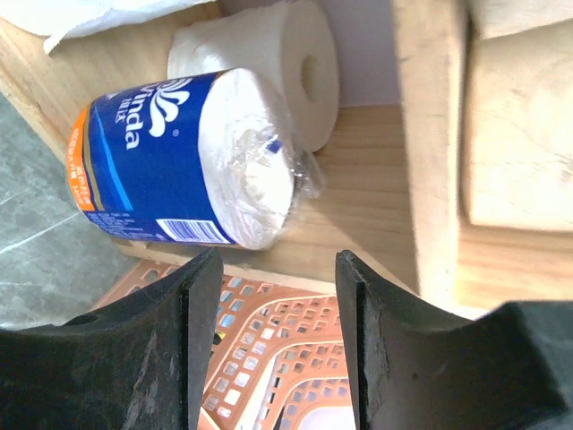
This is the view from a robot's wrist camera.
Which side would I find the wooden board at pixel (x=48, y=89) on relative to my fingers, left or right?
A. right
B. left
B. left
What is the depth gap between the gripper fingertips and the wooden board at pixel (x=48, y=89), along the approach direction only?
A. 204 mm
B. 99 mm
B. 99 mm
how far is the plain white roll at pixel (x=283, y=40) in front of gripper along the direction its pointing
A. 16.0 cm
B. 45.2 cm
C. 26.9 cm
A. 16.0 cm
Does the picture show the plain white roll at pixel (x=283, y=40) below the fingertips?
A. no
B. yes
A. no
